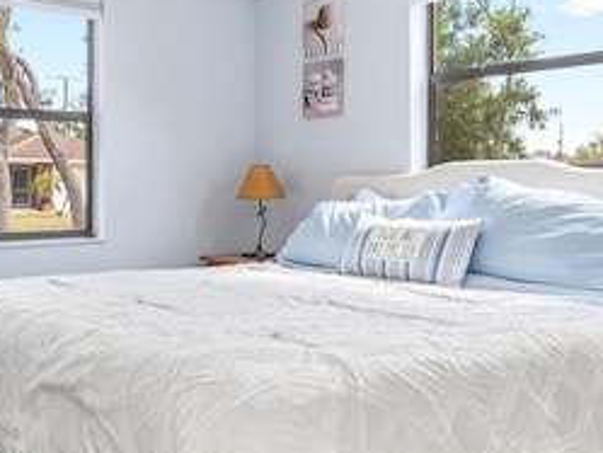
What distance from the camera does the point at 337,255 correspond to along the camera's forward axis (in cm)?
352

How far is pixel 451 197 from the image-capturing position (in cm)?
343

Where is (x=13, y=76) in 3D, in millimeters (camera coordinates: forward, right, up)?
(4225, -1546, 806)

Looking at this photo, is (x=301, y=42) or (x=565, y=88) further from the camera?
(x=301, y=42)

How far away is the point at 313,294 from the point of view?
2748mm

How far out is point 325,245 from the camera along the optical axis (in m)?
3.60

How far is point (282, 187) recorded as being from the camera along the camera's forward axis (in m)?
4.86

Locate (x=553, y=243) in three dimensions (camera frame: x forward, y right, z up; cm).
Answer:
(287, 88, -6)

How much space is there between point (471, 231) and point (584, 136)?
0.89 m

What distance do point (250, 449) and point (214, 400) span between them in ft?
0.43

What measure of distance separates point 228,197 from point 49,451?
3.13 metres

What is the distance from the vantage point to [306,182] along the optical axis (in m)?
4.75

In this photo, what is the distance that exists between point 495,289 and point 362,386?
4.50 feet

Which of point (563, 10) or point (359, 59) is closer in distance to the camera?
point (563, 10)

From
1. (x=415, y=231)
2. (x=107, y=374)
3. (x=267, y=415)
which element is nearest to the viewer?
(x=267, y=415)

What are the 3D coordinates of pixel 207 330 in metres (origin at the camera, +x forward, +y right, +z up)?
(2.03, -0.24, -0.26)

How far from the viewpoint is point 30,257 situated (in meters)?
4.19

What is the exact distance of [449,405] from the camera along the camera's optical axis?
5.68 ft

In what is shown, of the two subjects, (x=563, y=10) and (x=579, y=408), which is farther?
(x=563, y=10)

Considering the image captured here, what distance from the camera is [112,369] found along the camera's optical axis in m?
1.82

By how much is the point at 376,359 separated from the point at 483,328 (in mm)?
468

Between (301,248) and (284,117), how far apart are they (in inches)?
55.6

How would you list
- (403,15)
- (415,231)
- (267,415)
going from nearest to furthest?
(267,415)
(415,231)
(403,15)
